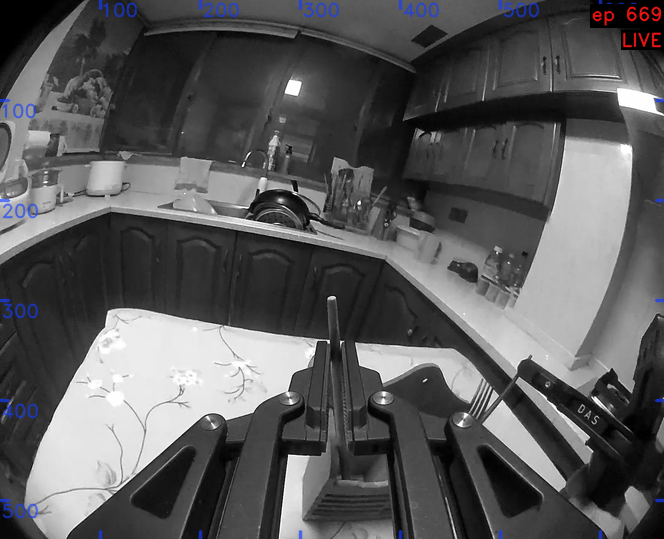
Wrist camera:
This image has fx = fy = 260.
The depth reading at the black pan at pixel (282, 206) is 111.2 centimetres.
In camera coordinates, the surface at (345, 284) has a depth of 115.1 centimetres.
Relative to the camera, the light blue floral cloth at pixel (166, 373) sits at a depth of 26.8 centimetres.
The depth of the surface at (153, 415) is 20.5 centimetres.
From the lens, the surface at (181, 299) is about 102.4 centimetres away.
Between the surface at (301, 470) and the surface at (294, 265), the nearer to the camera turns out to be the surface at (301, 470).
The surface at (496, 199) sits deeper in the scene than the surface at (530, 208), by 23.0 centimetres.
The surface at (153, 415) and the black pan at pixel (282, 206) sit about 103.0 centimetres from each other.
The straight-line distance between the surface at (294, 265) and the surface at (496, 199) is 112.3 centimetres.
